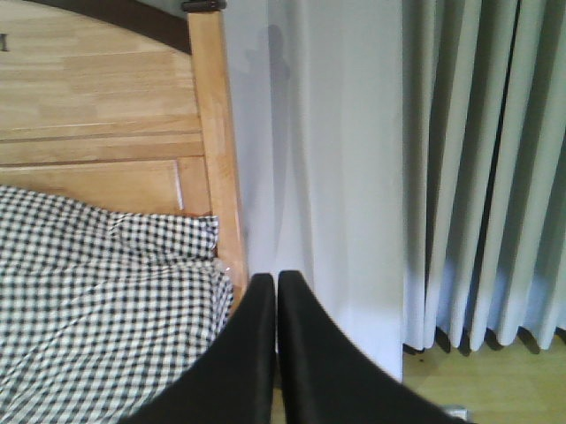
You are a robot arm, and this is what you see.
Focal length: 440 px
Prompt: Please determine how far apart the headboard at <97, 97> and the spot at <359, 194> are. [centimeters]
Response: 61.5 cm

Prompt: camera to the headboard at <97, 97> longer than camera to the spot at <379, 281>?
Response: no

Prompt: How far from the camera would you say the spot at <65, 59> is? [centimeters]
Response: 89.8 cm

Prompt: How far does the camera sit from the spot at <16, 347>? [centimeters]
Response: 74.7 cm

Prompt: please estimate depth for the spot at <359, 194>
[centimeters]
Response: 103.7 cm

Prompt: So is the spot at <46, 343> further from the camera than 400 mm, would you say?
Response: yes

